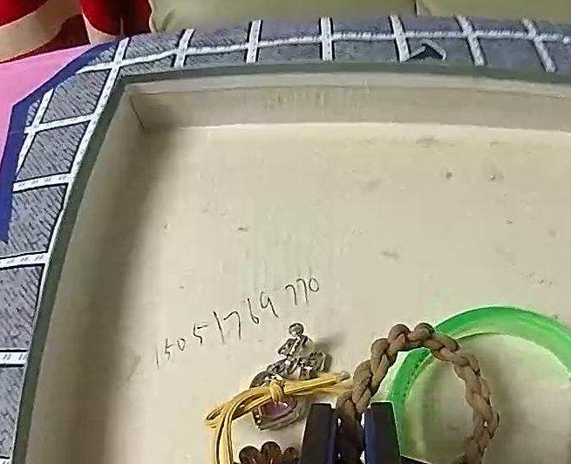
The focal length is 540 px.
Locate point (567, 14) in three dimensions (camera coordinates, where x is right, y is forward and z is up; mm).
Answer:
(270, 451, 224)

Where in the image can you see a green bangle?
(531, 331)

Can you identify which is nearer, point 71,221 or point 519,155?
point 71,221

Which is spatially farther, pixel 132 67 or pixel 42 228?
pixel 132 67

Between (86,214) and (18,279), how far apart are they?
0.050 metres

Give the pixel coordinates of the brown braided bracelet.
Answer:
[479,384]

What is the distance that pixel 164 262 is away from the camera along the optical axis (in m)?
0.203

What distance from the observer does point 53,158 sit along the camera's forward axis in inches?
9.77

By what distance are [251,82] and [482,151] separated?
10.3 cm

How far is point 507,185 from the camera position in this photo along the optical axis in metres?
0.210

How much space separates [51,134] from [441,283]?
20.4 centimetres

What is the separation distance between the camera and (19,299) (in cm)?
20.5

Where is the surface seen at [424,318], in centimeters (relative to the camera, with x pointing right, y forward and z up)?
(4.8, 18.0, -3.0)

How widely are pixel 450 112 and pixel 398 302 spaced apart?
0.092 meters

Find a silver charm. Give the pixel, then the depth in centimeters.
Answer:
(291, 366), 16.7 centimeters

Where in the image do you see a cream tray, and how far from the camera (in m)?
[435,174], 0.215 m

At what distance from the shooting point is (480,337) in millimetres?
173

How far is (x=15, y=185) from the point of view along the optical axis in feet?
0.794

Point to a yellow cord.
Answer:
[222, 427]

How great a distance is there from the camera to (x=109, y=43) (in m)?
0.297

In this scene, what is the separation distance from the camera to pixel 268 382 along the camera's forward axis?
0.530ft

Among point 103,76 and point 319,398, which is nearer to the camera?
point 319,398
